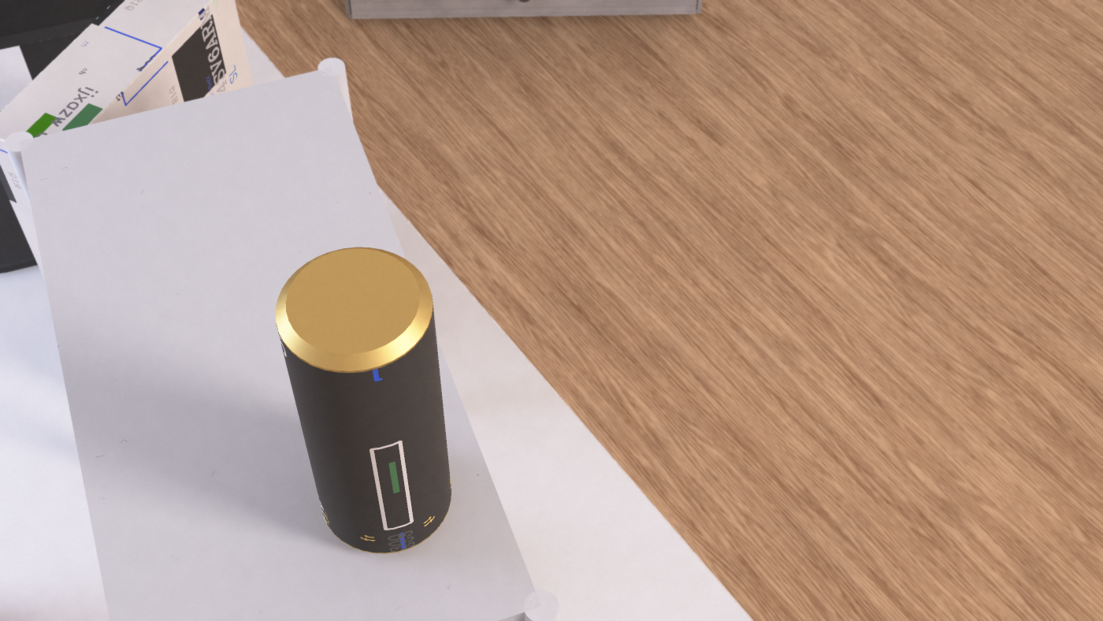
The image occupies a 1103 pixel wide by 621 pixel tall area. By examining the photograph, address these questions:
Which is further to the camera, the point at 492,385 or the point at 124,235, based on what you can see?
the point at 492,385

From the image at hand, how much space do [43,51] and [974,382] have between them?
3.913ft

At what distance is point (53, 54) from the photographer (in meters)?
1.06

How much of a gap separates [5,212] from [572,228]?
94.1cm

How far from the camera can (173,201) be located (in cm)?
68.7

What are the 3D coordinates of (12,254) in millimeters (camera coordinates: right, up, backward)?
(-408, 43, -1083)

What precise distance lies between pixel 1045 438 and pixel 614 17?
0.91 m

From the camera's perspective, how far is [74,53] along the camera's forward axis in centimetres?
83.7

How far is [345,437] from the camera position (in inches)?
19.74

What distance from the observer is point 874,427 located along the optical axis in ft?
5.71

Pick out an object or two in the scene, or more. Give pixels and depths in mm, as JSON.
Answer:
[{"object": "can", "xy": [369, 395], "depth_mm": 480}]

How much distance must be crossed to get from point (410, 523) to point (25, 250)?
64.5cm

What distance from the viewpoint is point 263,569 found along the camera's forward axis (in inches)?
22.38

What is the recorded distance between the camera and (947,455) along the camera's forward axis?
1.72 m

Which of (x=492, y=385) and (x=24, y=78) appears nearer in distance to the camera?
(x=492, y=385)

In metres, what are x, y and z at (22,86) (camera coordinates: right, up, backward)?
(-0.446, 0.189, -1.208)

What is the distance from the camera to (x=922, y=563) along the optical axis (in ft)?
5.35

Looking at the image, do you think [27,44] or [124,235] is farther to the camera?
[27,44]
